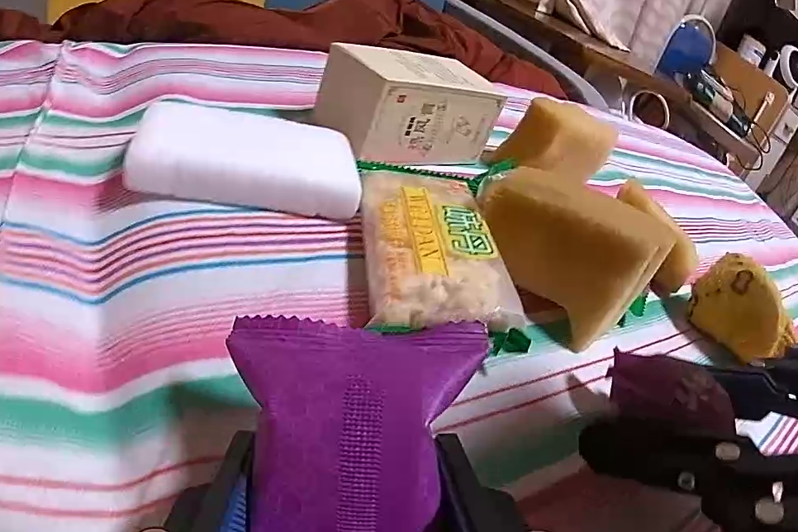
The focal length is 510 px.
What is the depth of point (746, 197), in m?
0.533
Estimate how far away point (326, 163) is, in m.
0.207
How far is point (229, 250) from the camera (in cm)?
17.8
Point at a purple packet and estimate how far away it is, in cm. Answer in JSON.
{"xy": [344, 473], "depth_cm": 9.6}
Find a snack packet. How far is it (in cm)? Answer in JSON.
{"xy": [436, 268], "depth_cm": 16.9}
